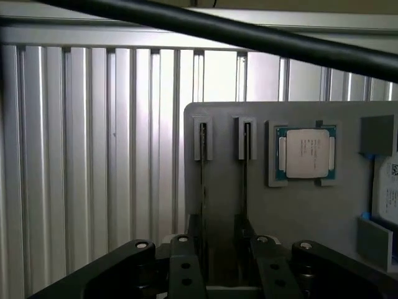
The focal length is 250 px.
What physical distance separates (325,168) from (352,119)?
0.179 ft

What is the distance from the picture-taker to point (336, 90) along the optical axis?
22.7cm

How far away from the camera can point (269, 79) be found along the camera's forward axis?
0.224 metres

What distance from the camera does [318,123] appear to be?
0.218 meters

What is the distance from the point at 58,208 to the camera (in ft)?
0.752

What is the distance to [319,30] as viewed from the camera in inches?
8.80

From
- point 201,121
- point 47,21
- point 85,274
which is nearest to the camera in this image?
point 85,274

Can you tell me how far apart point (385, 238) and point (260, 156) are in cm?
11.8

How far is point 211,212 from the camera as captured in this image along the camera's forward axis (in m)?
0.224

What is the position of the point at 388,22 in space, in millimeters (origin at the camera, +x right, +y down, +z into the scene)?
(173, -118, 222)

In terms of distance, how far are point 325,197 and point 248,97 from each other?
118 millimetres

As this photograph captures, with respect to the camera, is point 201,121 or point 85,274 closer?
point 85,274

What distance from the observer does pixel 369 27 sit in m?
0.222

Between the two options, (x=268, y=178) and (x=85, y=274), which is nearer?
(x=85, y=274)

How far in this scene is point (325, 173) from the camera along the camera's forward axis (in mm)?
211

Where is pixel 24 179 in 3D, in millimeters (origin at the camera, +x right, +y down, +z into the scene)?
(-163, 26, 227)

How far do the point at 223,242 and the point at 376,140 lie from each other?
0.520ft
